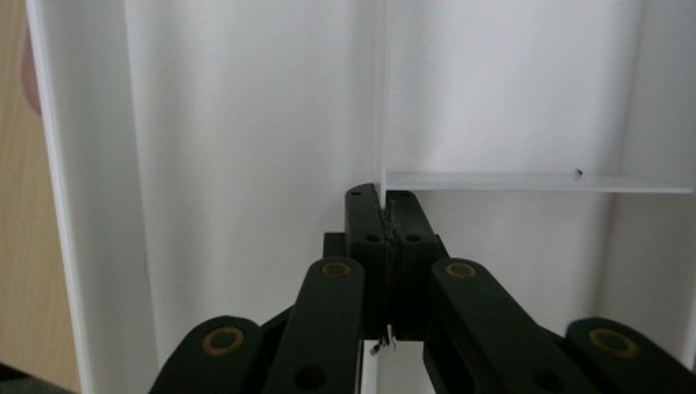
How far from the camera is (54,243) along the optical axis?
0.34 m

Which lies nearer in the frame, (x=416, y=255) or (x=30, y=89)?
(x=416, y=255)

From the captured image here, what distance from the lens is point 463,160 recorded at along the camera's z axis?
172mm

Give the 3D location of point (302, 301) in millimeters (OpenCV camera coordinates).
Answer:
(-8, 19, 65)

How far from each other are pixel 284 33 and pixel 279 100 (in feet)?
0.10

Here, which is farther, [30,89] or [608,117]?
[30,89]

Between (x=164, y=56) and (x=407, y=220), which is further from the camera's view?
(x=164, y=56)

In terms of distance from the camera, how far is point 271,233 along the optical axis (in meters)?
0.18

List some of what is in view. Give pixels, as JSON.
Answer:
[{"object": "cross wall", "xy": [534, 183]}]

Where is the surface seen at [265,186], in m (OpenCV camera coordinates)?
(-0.041, -0.005, 0.177)

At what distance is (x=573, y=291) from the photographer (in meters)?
0.18

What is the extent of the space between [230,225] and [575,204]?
171 millimetres

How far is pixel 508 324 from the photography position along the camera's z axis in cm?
5.9

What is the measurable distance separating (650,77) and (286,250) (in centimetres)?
18.8

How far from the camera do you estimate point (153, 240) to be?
18.3cm

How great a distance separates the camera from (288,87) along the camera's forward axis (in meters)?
0.17

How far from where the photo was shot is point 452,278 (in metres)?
0.07

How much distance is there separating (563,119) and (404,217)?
0.12 meters
